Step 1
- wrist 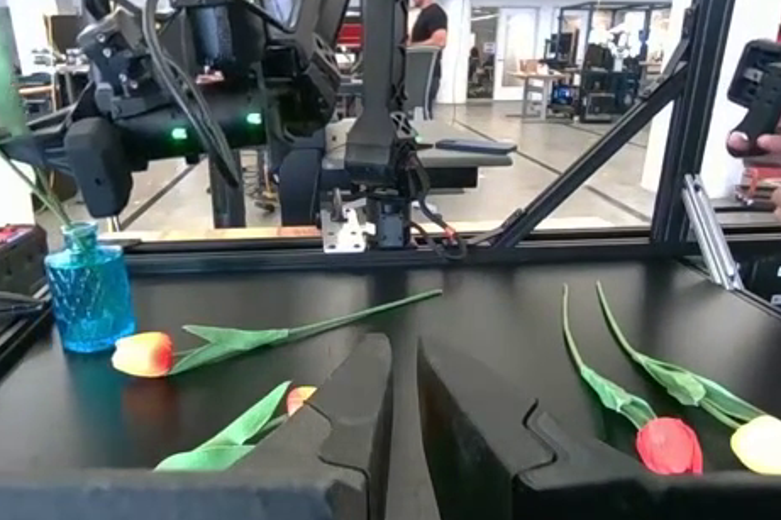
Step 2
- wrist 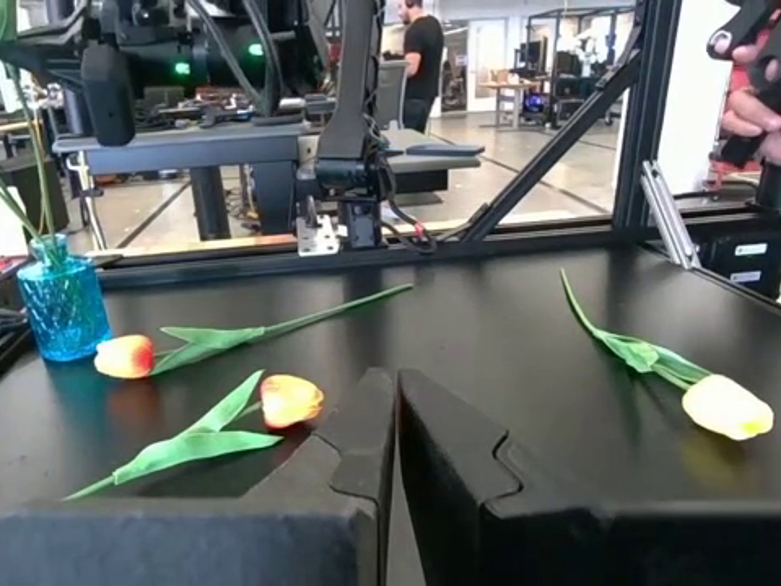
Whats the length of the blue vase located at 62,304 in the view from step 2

At full length, the blue vase located at 62,304 in the view from step 2 measures close to 4.4 inches.

